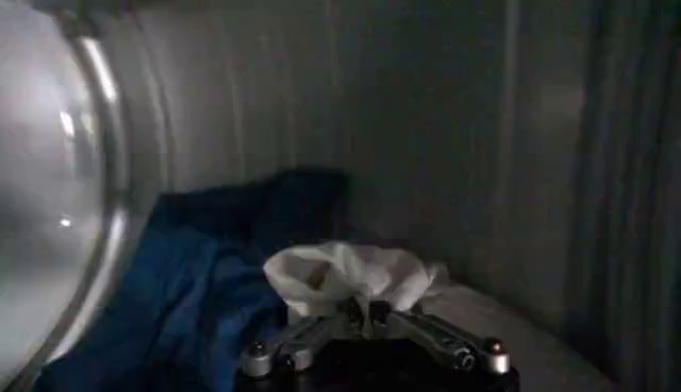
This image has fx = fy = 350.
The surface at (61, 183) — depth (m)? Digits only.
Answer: 0.411
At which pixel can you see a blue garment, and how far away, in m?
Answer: (180, 293), 0.361 meters
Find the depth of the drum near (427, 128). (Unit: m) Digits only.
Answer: 0.272
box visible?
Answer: No.
